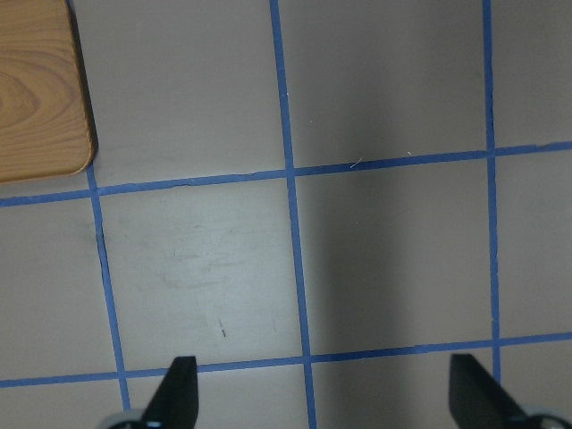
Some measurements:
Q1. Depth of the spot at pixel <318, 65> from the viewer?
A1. The spot at pixel <318, 65> sits about 0.482 metres away.

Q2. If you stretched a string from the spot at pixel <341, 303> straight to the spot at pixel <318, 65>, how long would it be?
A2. Roughly 0.289 metres.

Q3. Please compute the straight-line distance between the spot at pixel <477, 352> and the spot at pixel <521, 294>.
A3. Best guess: 0.091 metres.

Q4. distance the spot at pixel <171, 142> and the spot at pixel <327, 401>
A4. I get 0.382 metres.

